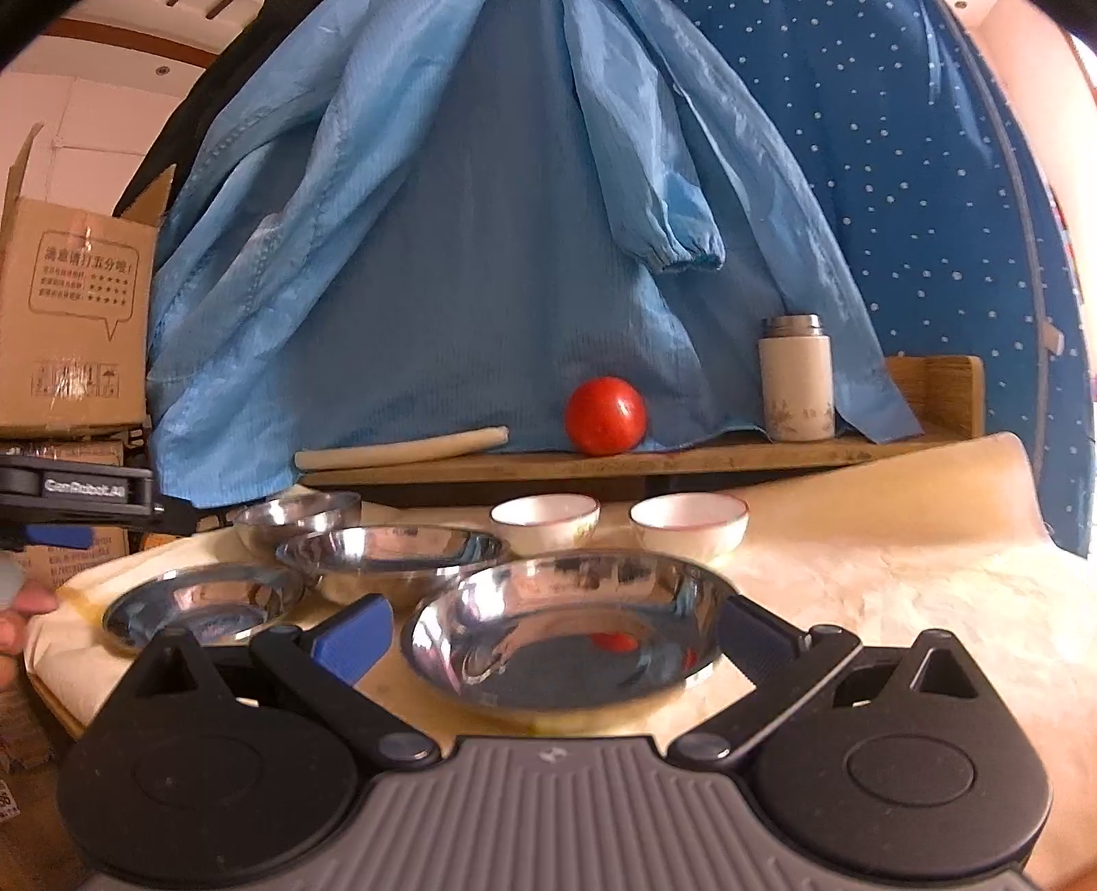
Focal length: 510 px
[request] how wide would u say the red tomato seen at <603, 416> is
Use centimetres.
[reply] 7.1 centimetres
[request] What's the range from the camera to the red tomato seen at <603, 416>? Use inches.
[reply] 16.6 inches
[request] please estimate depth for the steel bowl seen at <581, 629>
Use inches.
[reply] 10.6 inches
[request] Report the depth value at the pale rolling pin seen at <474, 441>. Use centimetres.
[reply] 50.3 centimetres
